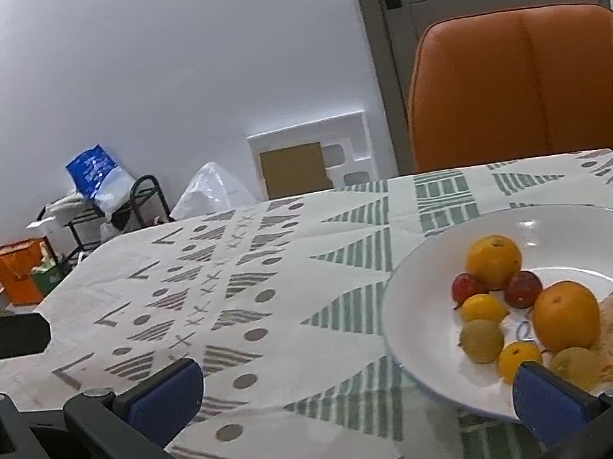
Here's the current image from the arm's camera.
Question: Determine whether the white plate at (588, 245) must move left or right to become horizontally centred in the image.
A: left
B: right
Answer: A: left

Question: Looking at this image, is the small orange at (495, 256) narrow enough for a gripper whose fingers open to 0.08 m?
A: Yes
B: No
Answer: A: Yes

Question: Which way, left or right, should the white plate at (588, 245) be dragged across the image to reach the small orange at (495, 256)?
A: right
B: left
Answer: B: left

